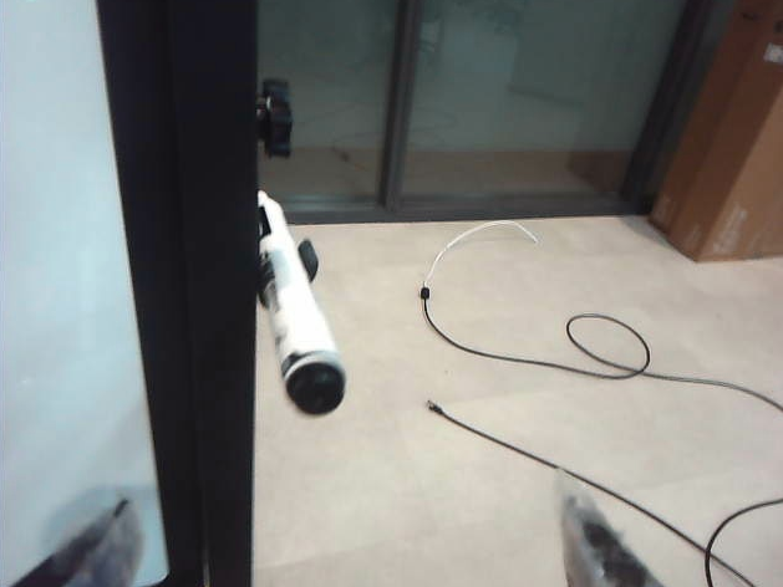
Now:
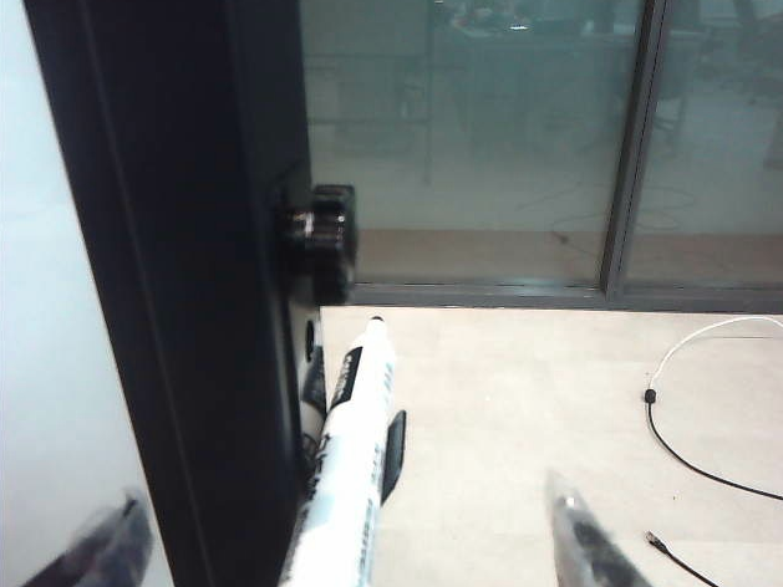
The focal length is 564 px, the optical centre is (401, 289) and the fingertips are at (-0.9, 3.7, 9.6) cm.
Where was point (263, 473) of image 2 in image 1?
[239, 267]
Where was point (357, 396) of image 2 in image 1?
[274, 230]
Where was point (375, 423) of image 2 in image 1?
[292, 245]
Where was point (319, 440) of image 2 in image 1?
[260, 256]
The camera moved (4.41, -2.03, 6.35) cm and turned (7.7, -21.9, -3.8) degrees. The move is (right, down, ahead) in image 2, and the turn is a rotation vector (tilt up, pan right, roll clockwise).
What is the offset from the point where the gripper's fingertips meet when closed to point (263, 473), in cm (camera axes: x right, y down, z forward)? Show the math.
Match in image 1: (239, 267)
Lens distortion: small
Without the rotation = (239, 267) rotated by (-7.7, 21.9, 3.8) degrees = (458, 340)
Disparity in x = 458 - 263 = 195 px
Pixels from centre = 458 - 401 = 57 px
Depth = (focal length * move right - pixels from centre * move ahead) / disparity = (564 * 4.41 - 57 * 6.35) / 195 = (2487.24 - 361.95) / 195 = 2125.29 / 195 = 10.9 cm
Right of the camera = (x - centre x) * depth / focal length = (263 - 401) * 10.9 / 564 = -2.7 cm
Down from the camera = (y - centre y) * depth / focal length = (473 - 289) * 10.9 / 564 = 3.6 cm
Offset = (right, down, depth) - fingertips = (-2.7, 3.6, 10.9) - (-0.9, 3.7, 9.6) = (-1.8, -0.1, 1.3) cm
Would closing now pinch that exact spot? maybe
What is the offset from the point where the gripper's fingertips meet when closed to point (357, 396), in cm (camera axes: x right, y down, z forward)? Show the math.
Match in image 1: (274, 230)
Lens distortion: small
Without the rotation = (274, 230) rotated by (-7.7, 21.9, 3.8) degrees = (494, 306)
Disparity in x = 494 - 357 = 137 px
Pixels from centre = 494 - 401 = 93 px
Depth = (focal length * move right - pixels from centre * move ahead) / disparity = (564 * 4.41 - 93 * 6.35) / 137 = (2487.24 - 590.55) / 137 = 1896.69 / 137 = 13.8 cm
Right of the camera = (x - centre x) * depth / focal length = (357 - 401) * 13.8 / 564 = -1.1 cm
Down from the camera = (y - centre y) * depth / focal length = (396 - 289) * 13.8 / 564 = 2.6 cm
Offset = (right, down, depth) - fingertips = (-1.1, 2.6, 13.8) - (-0.9, 3.7, 9.6) = (-0.2, -1.1, 4.2) cm
Would closing now pinch that exact spot? no
